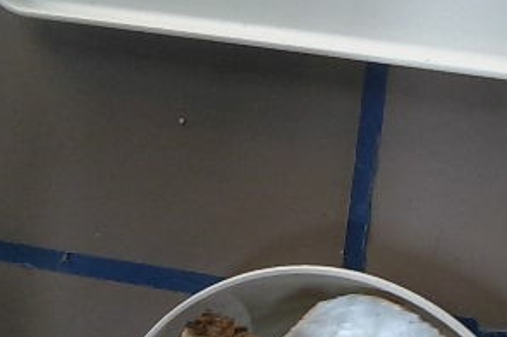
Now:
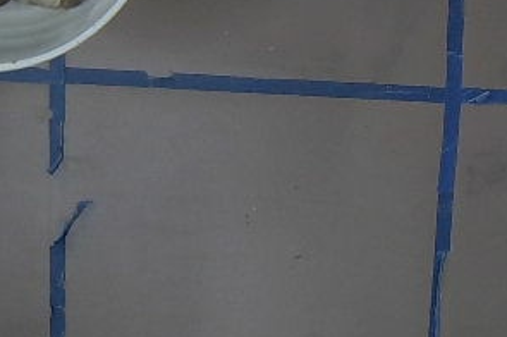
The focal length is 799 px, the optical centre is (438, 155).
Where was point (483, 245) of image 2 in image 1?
out of view
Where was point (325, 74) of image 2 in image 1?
out of view
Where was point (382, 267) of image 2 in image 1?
out of view
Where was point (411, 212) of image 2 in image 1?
out of view
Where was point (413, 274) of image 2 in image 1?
out of view
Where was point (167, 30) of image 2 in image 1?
out of view
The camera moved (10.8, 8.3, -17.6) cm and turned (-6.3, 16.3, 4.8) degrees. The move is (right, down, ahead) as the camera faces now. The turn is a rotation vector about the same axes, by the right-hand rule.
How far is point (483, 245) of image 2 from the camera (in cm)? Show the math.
Match in image 1: out of view, so can't triangulate
Depth by eye ~ 51.3 cm
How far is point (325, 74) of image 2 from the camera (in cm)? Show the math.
Match in image 1: out of view, so can't triangulate
Depth by eye ~ 49.3 cm
